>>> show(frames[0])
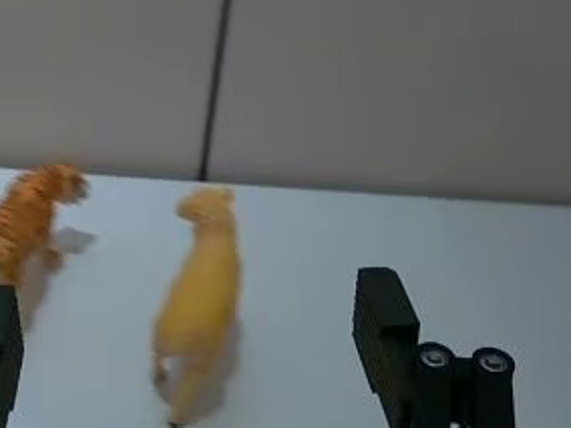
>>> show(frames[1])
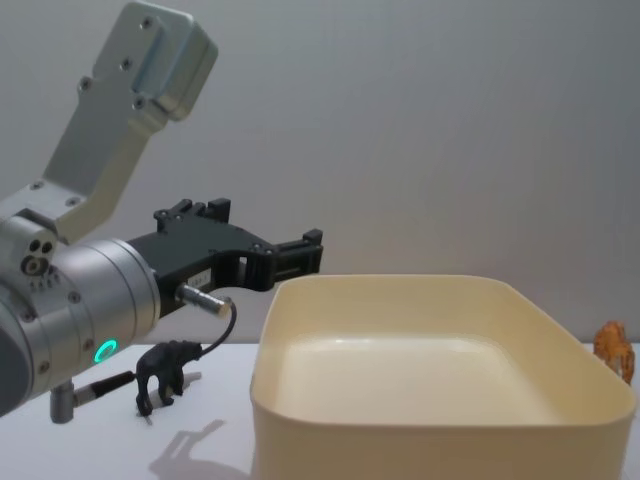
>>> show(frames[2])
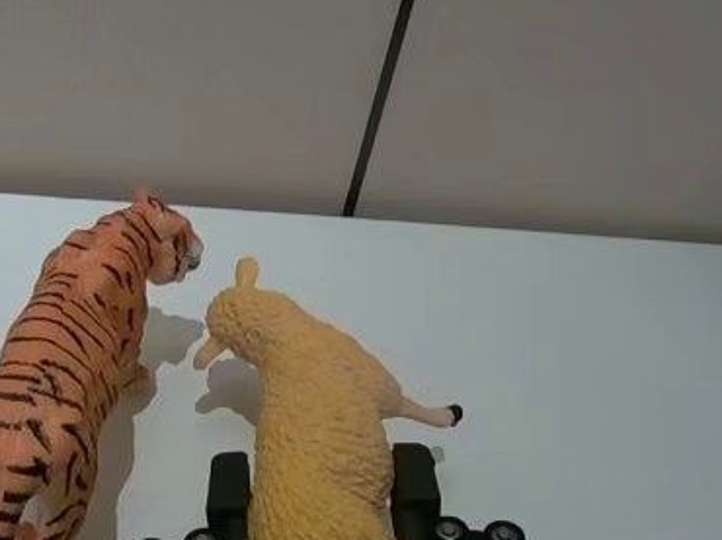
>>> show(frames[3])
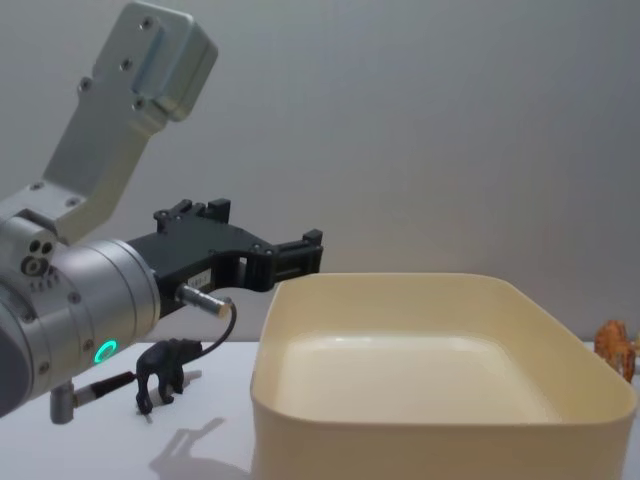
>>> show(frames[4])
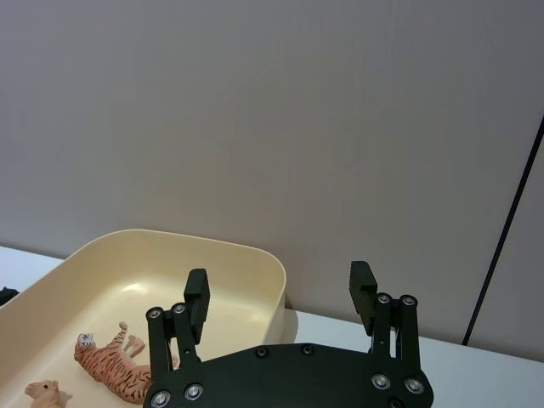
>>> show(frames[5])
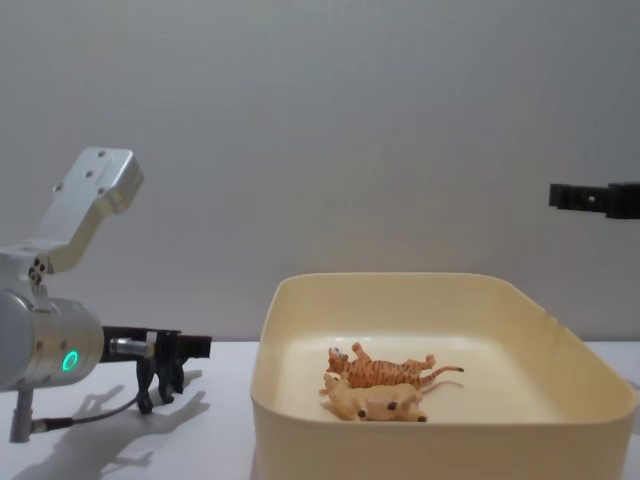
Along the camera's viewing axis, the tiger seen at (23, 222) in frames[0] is 34 centimeters out.
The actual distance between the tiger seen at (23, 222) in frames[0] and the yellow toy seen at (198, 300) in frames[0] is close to 9 centimeters.
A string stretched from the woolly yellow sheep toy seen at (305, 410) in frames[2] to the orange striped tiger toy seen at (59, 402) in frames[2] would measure 5 centimeters.
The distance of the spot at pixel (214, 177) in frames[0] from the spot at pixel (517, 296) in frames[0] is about 19 centimeters.
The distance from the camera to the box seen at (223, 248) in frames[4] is 38 centimeters.
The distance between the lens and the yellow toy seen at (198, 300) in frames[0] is 31 centimeters.
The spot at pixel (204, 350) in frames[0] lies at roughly 31 centimeters from the camera.
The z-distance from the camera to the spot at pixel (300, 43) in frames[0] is 45 centimeters.
